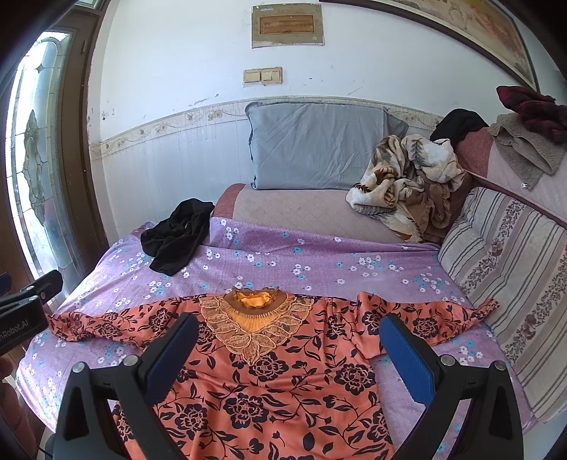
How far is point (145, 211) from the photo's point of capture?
1.027m

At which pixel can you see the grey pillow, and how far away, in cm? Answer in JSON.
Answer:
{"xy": [315, 145], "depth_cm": 75.5}

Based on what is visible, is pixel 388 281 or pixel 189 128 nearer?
pixel 388 281

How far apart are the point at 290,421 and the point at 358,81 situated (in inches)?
45.27

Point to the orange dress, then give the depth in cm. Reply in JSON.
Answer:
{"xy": [269, 372], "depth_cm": 35.3}

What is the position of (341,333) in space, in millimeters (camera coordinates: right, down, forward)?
(111, 175, 415)

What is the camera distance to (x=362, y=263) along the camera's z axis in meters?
0.671

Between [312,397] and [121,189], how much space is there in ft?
4.426

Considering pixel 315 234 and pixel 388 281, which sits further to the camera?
pixel 315 234

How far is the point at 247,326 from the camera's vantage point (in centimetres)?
45.6

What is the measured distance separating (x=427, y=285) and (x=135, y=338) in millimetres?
779

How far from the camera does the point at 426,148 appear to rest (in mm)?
582

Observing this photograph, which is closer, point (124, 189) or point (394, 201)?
point (394, 201)

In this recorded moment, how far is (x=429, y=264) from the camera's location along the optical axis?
2.130ft

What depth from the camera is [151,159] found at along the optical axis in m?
0.889

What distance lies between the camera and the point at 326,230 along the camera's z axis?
70.3cm

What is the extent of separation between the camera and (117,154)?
2.836 ft

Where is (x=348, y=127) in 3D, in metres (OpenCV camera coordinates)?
(0.240, -0.476, 0.732)

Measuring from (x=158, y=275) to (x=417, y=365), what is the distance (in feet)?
2.414
